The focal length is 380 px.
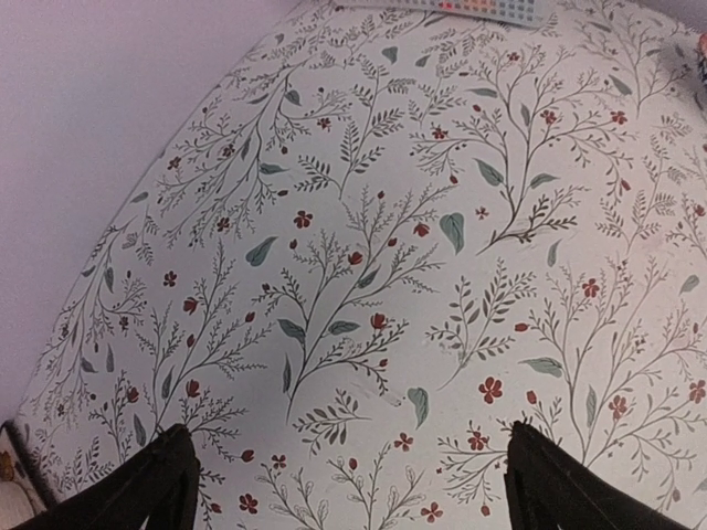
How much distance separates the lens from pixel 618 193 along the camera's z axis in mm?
254

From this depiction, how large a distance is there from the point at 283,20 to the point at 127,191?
1.032 feet

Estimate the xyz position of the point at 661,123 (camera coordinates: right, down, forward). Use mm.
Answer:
(303, -133, 264)

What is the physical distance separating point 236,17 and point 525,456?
0.516m

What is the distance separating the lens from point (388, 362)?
0.256 metres

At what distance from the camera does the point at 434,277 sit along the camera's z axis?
270mm

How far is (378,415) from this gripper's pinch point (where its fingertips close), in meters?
0.161

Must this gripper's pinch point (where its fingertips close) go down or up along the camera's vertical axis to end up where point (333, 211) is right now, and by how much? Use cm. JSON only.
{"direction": "up", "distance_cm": 9.2}

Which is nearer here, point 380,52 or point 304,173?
point 304,173

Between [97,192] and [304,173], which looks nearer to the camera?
[304,173]

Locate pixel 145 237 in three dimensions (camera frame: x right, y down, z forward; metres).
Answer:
(-0.218, -0.023, 0.361)

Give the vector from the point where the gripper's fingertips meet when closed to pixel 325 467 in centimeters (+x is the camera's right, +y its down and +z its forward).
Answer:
(-1.8, 9.5, 14.4)

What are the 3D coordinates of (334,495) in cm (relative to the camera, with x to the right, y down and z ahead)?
(-1.1, 16.5, 22.8)

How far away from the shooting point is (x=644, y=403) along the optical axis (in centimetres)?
19.5

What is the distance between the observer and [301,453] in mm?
245

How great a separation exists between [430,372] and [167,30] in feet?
1.416

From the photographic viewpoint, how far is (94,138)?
32.5cm

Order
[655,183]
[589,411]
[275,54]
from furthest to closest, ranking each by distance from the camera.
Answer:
[275,54] → [655,183] → [589,411]

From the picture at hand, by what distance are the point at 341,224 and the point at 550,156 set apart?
18.8 centimetres

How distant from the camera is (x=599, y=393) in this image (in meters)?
0.209

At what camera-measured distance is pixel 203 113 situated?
0.412 meters

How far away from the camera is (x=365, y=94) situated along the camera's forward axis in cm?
35.6

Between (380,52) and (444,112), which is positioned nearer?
(444,112)

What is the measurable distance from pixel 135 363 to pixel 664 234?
0.478 meters

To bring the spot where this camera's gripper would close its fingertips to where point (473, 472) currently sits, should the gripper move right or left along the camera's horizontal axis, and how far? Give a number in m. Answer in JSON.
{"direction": "right", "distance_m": 0.081}

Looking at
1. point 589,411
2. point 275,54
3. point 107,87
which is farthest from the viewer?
point 275,54

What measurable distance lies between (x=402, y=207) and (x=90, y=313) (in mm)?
348
